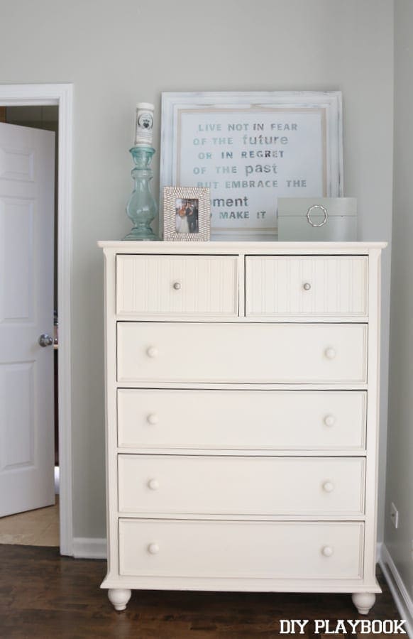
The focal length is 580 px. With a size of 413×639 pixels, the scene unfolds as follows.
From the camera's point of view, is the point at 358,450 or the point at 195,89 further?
the point at 195,89

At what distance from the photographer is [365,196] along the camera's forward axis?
102 inches

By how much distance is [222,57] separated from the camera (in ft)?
8.49

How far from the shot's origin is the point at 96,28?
2.61 metres

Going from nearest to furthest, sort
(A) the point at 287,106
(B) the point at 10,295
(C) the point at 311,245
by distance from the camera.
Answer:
(C) the point at 311,245 → (A) the point at 287,106 → (B) the point at 10,295

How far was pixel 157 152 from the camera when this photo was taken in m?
2.63

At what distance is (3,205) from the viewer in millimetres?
3059

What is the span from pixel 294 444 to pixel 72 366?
1.11 m

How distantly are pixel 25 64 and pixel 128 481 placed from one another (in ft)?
6.20

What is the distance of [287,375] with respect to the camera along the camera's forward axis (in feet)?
7.04

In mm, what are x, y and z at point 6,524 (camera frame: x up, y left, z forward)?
(-1078, 1052, 3061)

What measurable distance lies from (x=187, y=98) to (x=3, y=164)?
1100 millimetres

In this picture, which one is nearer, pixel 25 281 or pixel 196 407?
pixel 196 407

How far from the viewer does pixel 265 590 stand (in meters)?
2.17

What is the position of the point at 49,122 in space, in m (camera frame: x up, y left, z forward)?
(1.80, 1.44, 5.33)

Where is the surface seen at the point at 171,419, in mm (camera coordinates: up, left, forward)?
(-372, 131, 2168)

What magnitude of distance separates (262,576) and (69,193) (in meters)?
1.80

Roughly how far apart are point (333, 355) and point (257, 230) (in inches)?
29.4

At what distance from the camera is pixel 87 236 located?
2.66m

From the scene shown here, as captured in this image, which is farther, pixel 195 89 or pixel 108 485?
pixel 195 89

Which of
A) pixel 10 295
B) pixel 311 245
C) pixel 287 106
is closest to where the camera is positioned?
pixel 311 245

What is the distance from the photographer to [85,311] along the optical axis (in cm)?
267

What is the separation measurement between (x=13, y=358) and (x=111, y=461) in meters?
1.20
